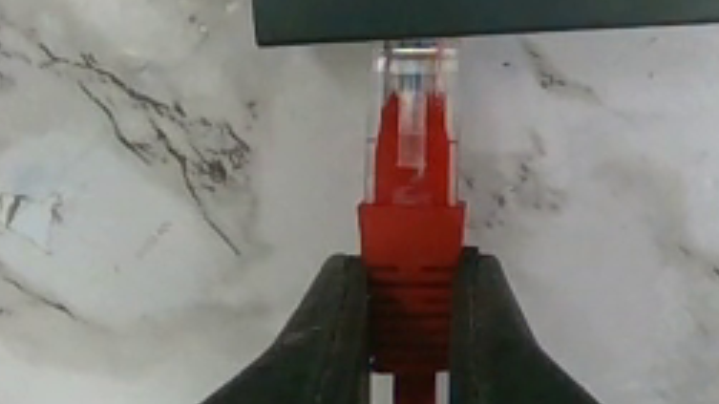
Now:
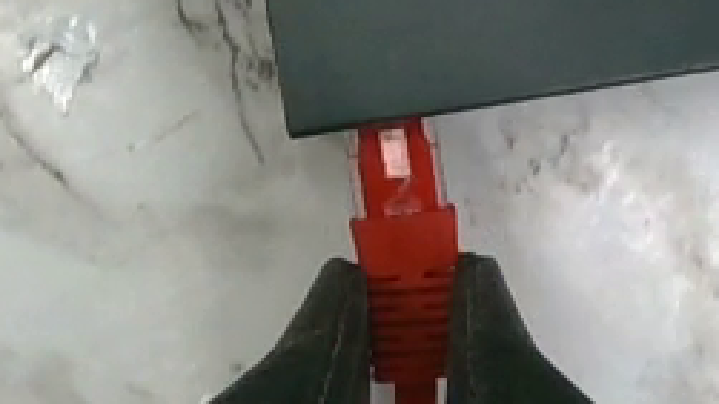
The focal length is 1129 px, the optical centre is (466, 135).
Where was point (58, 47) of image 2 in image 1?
[22, 196]
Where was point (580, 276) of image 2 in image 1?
[570, 289]
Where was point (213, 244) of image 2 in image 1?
[218, 336]
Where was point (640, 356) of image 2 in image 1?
[647, 348]
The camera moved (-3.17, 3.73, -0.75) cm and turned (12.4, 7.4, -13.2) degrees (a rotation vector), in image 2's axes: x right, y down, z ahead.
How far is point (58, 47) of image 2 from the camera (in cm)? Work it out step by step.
Same point in image 1: (22, 196)
Lens distortion: small
Without the rotation = (22, 196) rotated by (-12.4, -7.4, 13.2) degrees = (-203, 325)
Shift in y = 325 − 47 = 278 px
Pixels from centre = 325 − 135 = 190 px
Depth = (focal length × move down − pixels from centre × move ahead) ÷ shift = (1129 × 3.73 − 190 × (-0.75)) ÷ 278 = (4211.17 − (-142.5)) ÷ 278 = 4353.67 ÷ 278 = 15.7 cm
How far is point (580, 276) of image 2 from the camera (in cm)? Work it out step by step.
Same point in image 1: (570, 289)
Lens distortion: small
Without the rotation = (570, 289) rotated by (-12.4, -7.4, 13.2) degrees = (357, 551)
Shift in y = 551 − 276 = 275 px
Pixels from centre = 551 − 135 = 416 px
Depth = (focal length × move down − pixels from centre × move ahead) ÷ shift = (1129 × 3.73 − 416 × (-0.75)) ÷ 275 = (4211.17 − (-312)) ÷ 275 = 4523.17 ÷ 275 = 16.4 cm
